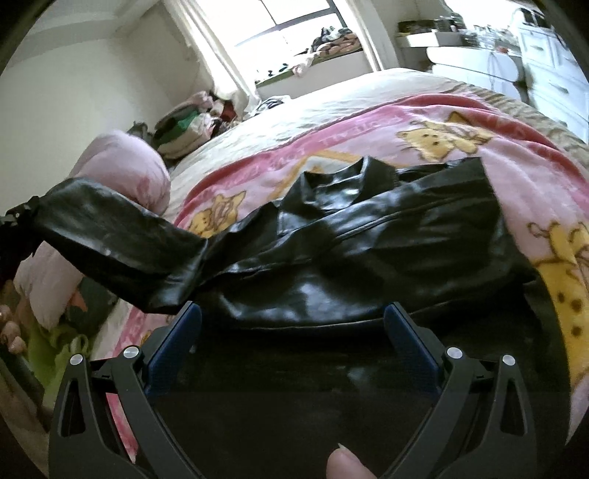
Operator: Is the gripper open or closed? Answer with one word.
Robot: Open
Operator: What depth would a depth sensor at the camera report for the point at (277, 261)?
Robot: 27.7cm
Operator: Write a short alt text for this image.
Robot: A shiny black garment laid out on a bed in front of a gripper.
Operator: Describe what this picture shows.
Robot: A gripper's two jaws reach toward a shiny black garment spread out on a bed with a pink cartoon blanket, with piles of clothes and white drawers in the background.
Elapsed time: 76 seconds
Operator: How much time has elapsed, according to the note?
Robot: The elapsed time is 76 seconds.
